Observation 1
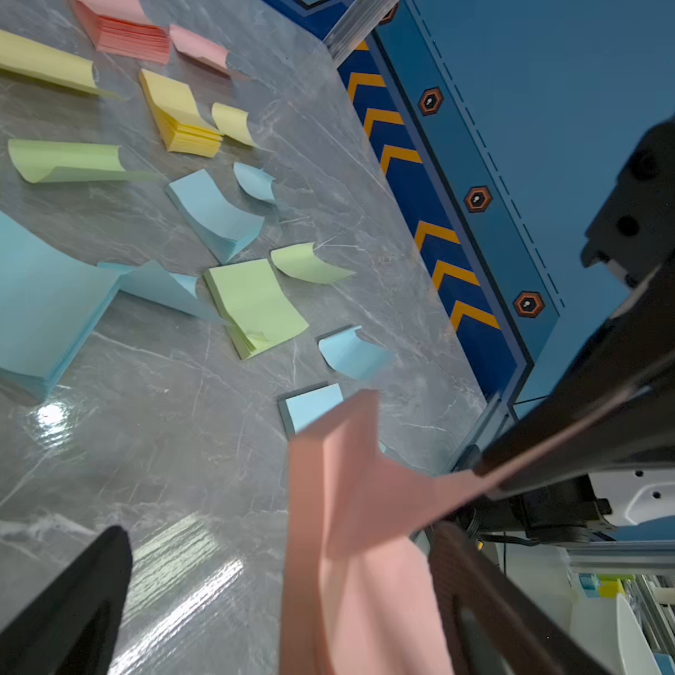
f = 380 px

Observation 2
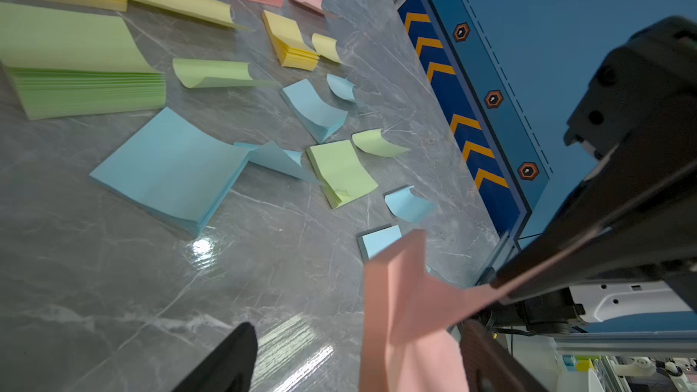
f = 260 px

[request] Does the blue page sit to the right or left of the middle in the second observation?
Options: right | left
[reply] left
